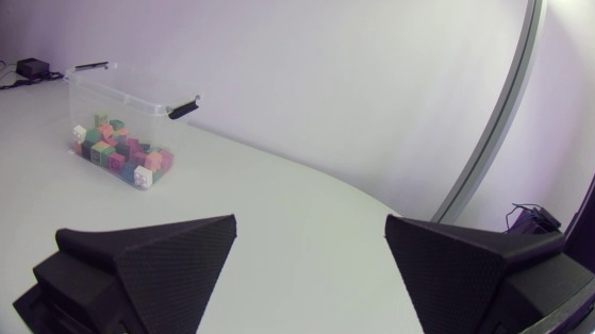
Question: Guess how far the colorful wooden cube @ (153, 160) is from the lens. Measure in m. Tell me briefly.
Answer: The depth of the colorful wooden cube @ (153, 160) is 0.366 m.

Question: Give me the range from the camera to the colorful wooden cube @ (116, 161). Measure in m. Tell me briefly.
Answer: The colorful wooden cube @ (116, 161) sits 0.340 m from the camera.

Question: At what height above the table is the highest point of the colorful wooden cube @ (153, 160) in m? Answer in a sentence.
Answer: Measured up from the table, the highest point of the colorful wooden cube @ (153, 160) is at 0.074 m.

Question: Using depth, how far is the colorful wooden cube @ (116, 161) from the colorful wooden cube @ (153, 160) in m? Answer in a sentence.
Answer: From the colorful wooden cube @ (116, 161) to the colorful wooden cube @ (153, 160) it is 0.085 m.

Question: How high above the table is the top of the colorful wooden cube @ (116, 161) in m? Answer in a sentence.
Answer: The top of the colorful wooden cube @ (116, 161) is 0.051 m above the table.

